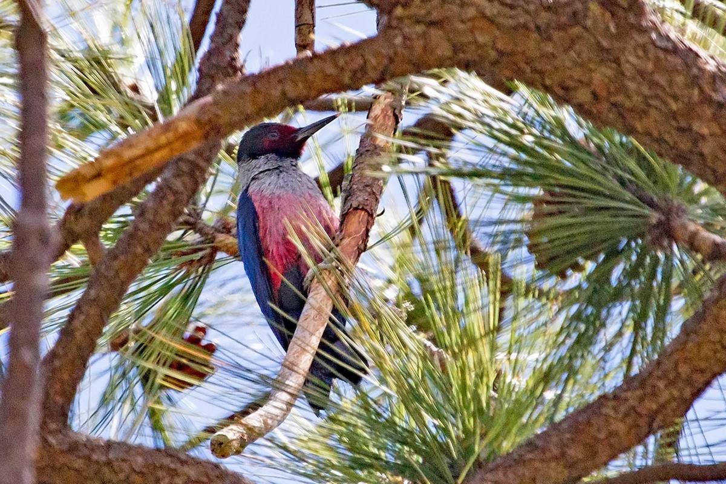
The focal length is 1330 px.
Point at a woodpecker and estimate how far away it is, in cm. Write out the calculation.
Pixel: (276, 250)
Edges: (261, 126), (323, 406)
Apparent span = sqrt((323 - 261)^2 + (406 - 126)^2) = 287 px
Physical span: about 26.9 cm
Distance from the camera = focal length * physical span / apparent span = 1330 * 26.9 / 287 = 124.7 cm
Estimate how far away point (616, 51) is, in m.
0.620
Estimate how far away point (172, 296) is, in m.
1.036
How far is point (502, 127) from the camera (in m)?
0.708
